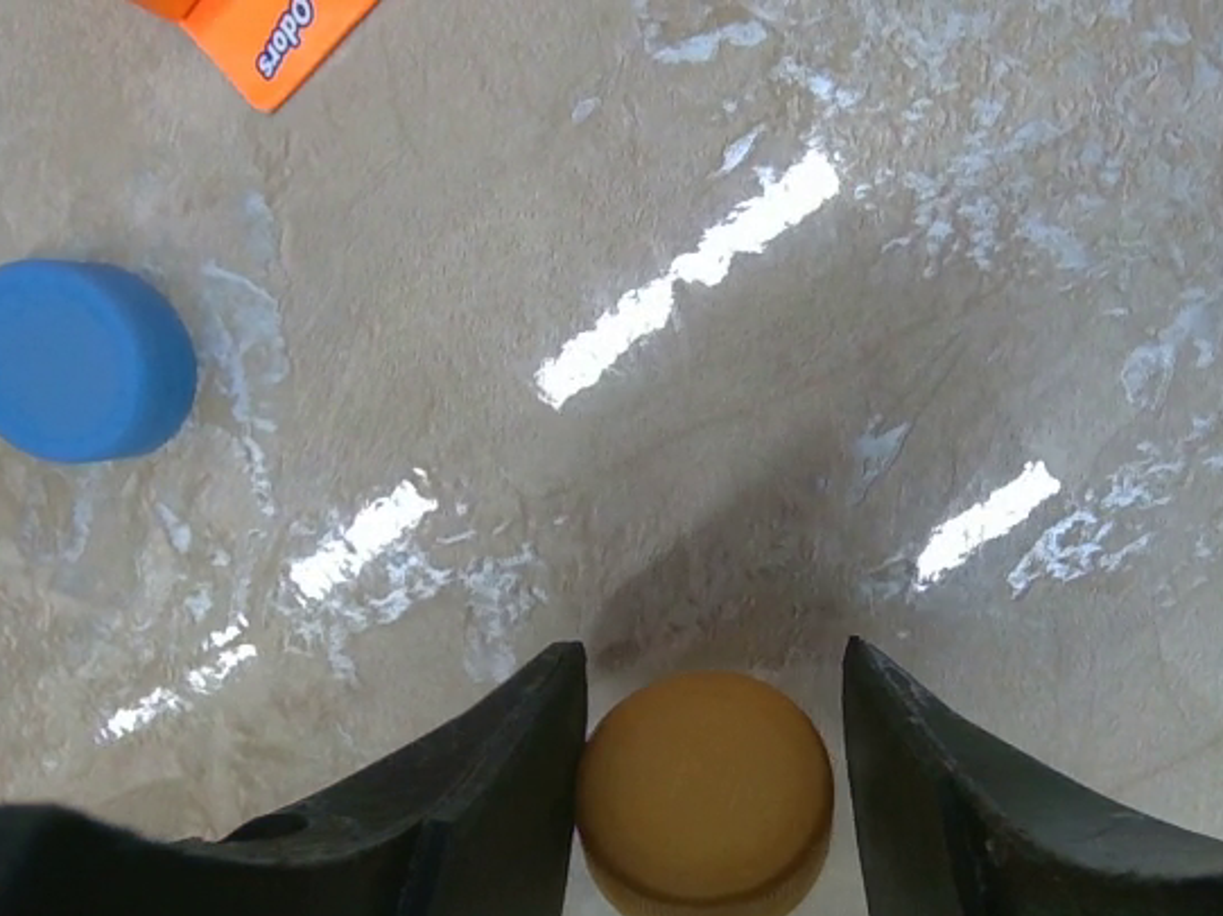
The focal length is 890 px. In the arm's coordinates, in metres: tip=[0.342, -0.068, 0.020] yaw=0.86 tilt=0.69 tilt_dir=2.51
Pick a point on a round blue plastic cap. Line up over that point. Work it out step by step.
Round blue plastic cap: at (82, 356)
Going straight down, the gripper lands at: (712, 663)
Offset right in the picture ≈ -0.098 m
Offset up in the picture ≈ 0.051 m
Picture right, in the arm's axes = (cos(yaw), sin(yaw)) = (cos(0.86), sin(0.86)) = (0.652, 0.758)
Picture up, in the arm's axes = (-sin(yaw), cos(yaw)) = (-0.758, 0.652)
Move = offset right * picture right + offset up * picture up = -0.098 * (0.652, 0.758) + 0.051 * (-0.758, 0.652) = (-0.103, -0.041) m
New position = tip + move = (0.342, -0.068) + (-0.103, -0.041) = (0.239, -0.109) m
Length of the move = sqrt((-0.103)^2 + (-0.041)^2) = 0.111 m
Already lined up (within 0.02 m)? 0.111 >= 0.02, so no
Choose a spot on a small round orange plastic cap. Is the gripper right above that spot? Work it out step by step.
Small round orange plastic cap: at (704, 804)
Going straight down, the gripper lands at: (712, 663)
Offset right in the picture ≈ 0.001 m
Offset up in the picture ≈ -0.014 m
Picture right, in the arm's axes = (cos(yaw), sin(yaw)) = (cos(0.86), sin(0.86)) = (0.652, 0.758)
Picture up, in the arm's axes = (-sin(yaw), cos(yaw)) = (-0.758, 0.652)
Move = offset right * picture right + offset up * picture up = 0.001 * (0.652, 0.758) + (-0.014) * (-0.758, 0.652) = (0.011, -0.008) m
New position = tip + move = (0.342, -0.068) + (0.011, -0.008) = (0.353, -0.076) m
Length of the move = sqrt(0.011^2 + (-0.008)^2) = 0.014 m
Lined up (within 0.02 m)? 0.014 < 0.02, so yes
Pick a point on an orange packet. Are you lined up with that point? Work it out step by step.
Orange packet: at (265, 44)
Going straight down, the gripper lands at: (712, 663)
Offset right in the picture ≈ -0.069 m
Offset up in the picture ≈ 0.098 m
Picture right, in the arm's axes = (cos(yaw), sin(yaw)) = (cos(0.86), sin(0.86)) = (0.652, 0.758)
Picture up, in the arm's axes = (-sin(yaw), cos(yaw)) = (-0.758, 0.652)
Move = offset right * picture right + offset up * picture up = -0.069 * (0.652, 0.758) + 0.098 * (-0.758, 0.652) = (-0.119, 0.012) m
New position = tip + move = (0.342, -0.068) + (-0.119, 0.012) = (0.223, -0.056) m
Length of the move = sqrt((-0.119)^2 + 0.012^2) = 0.120 m
Lined up (within 0.02 m)? 0.120 >= 0.02, so no
